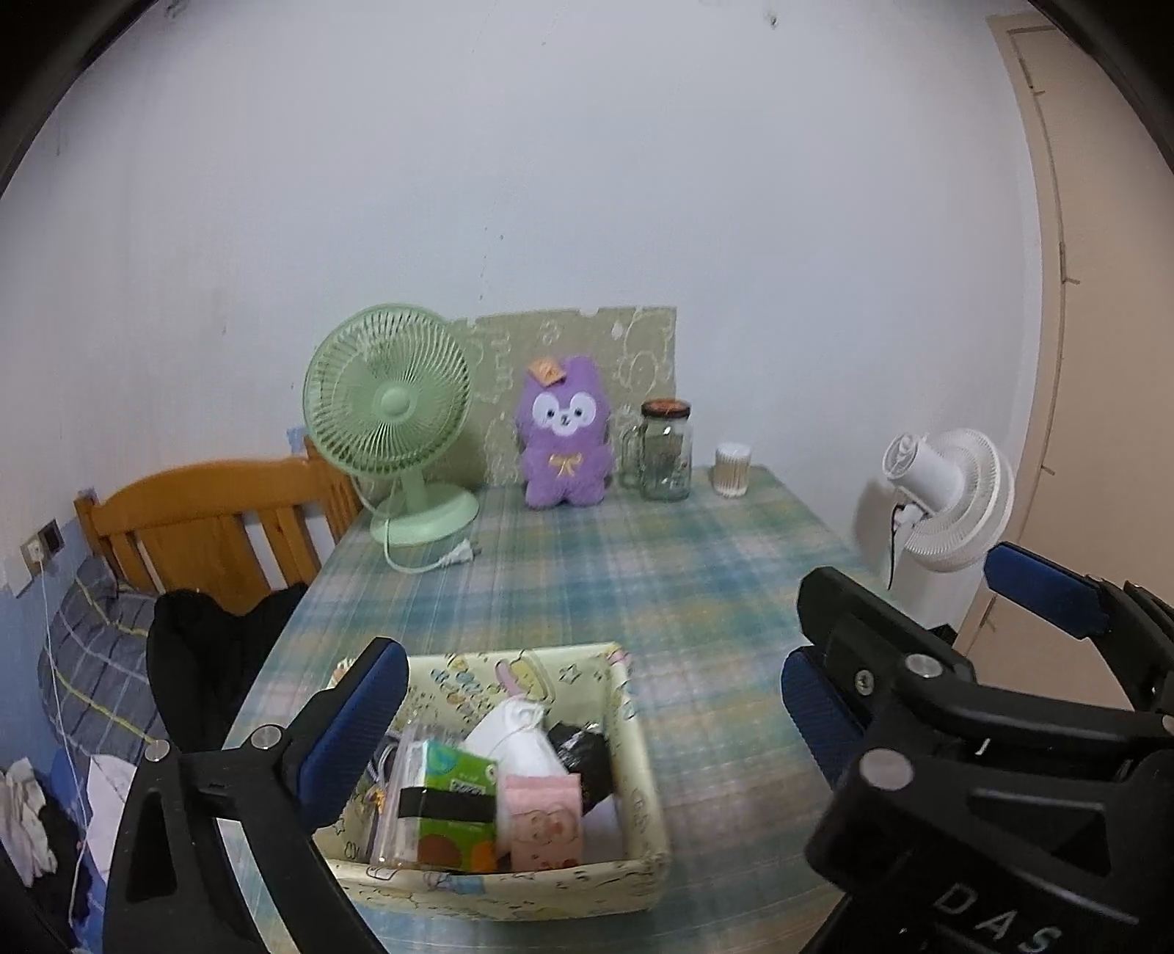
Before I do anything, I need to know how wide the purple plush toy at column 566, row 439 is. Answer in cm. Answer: approximately 13.0 cm
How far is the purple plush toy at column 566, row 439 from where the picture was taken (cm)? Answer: approximately 63.3 cm
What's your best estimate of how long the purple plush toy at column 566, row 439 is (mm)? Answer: approximately 201 mm
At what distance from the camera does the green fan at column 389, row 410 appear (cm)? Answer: approximately 46.7 cm
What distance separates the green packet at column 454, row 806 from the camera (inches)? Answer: approximately 7.7 in
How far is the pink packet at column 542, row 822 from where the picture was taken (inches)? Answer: approximately 7.8 in
